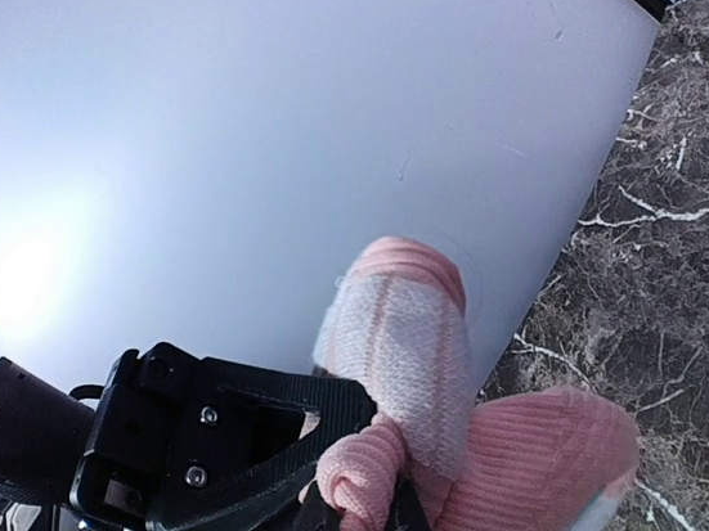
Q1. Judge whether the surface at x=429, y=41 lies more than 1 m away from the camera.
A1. no

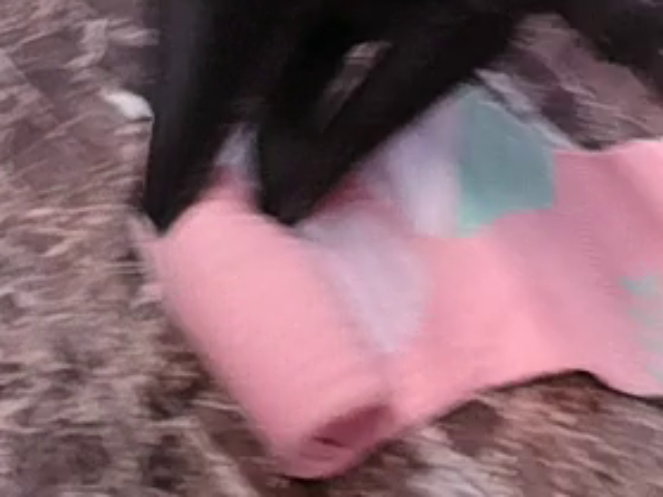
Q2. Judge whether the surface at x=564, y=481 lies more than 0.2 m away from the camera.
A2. no

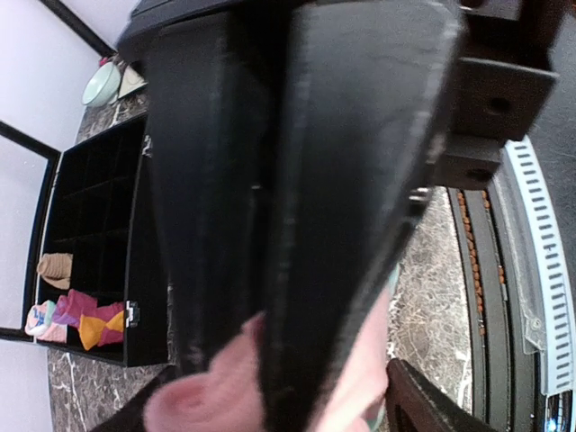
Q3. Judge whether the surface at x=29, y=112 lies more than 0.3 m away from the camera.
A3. yes

